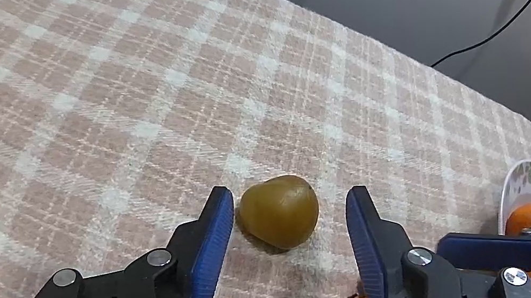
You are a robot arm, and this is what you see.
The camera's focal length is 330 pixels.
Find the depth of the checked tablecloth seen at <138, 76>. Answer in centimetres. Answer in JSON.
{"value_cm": 16.5}

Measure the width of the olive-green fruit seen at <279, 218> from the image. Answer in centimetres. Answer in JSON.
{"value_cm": 3.5}

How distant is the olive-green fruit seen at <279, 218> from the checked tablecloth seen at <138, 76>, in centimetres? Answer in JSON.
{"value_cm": 10.6}

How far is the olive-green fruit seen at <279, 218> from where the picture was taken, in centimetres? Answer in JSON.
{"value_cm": 13.0}

